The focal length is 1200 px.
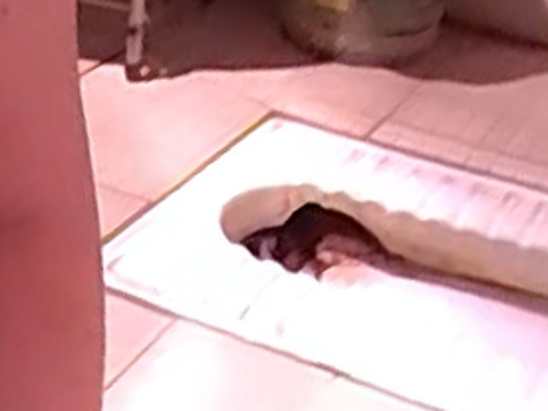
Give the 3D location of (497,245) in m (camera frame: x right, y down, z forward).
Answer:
(0.195, 0.035, 1.039)

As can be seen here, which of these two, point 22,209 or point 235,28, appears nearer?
point 22,209

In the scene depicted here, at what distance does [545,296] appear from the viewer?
40.24 inches

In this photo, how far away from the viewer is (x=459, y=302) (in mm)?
1023

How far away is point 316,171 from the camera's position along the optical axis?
3.619 ft

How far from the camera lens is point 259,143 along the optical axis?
1172 millimetres

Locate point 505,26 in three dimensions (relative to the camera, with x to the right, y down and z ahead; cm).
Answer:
(27.5, -21.2, 141.9)

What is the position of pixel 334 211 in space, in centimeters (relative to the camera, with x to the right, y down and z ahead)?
(5.6, 0.6, 111.1)

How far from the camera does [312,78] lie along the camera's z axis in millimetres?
1269

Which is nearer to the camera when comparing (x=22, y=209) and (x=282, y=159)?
(x=22, y=209)

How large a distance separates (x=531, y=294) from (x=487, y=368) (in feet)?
0.48

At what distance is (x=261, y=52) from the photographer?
138.6 cm

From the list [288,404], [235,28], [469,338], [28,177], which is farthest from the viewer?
[235,28]

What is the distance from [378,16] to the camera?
50.04 inches

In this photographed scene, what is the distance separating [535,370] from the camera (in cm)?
88.7

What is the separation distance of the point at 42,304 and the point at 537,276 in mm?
747

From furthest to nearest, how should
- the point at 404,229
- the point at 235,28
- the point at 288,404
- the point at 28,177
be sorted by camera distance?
1. the point at 235,28
2. the point at 404,229
3. the point at 288,404
4. the point at 28,177

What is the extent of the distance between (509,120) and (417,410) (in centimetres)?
50.0

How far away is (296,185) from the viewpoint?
1086mm

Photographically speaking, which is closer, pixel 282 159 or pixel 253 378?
pixel 253 378

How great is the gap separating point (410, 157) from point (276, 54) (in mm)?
298

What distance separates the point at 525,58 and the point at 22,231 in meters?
1.14

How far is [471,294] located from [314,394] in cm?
27.3
